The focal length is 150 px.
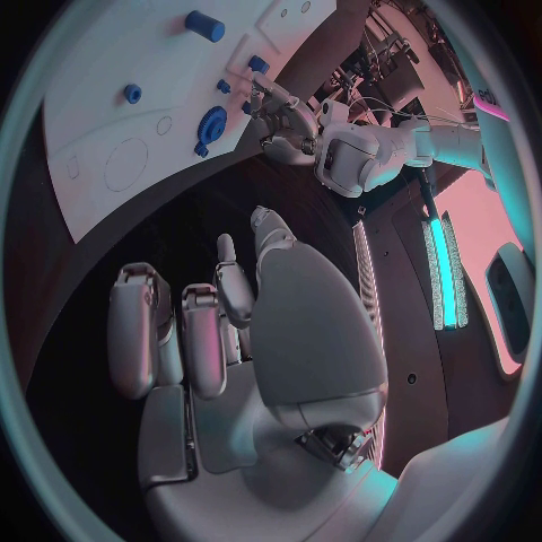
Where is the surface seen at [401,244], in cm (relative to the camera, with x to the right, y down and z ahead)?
(179.6, -28.2, 156.1)

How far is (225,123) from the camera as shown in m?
0.219

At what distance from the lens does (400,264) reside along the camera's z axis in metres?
1.453

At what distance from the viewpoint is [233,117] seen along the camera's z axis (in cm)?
25.3

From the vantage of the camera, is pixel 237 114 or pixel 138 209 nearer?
pixel 138 209

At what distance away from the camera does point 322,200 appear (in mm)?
1959

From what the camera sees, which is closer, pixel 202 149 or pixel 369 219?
pixel 202 149

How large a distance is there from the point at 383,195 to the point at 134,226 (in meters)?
3.145

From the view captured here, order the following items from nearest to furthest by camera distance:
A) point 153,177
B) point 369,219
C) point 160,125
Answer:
point 160,125 → point 153,177 → point 369,219

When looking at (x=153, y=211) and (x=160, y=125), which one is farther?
(x=153, y=211)

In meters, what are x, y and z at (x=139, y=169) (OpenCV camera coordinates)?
(-0.175, -0.111, 0.148)

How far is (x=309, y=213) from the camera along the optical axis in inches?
61.62

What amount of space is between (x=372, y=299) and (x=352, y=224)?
1.176m

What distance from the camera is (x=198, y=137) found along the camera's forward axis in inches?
8.34

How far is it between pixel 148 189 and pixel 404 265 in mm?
2214

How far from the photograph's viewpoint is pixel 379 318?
53.19 inches

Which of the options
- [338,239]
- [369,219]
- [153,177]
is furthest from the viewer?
[369,219]

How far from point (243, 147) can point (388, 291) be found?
72.73 inches

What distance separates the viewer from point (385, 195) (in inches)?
83.02

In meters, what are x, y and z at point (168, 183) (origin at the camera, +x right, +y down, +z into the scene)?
(-0.197, -0.140, 0.249)

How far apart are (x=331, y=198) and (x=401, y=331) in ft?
5.944

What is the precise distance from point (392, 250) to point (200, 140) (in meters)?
2.304

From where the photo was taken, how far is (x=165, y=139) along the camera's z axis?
0.508 ft
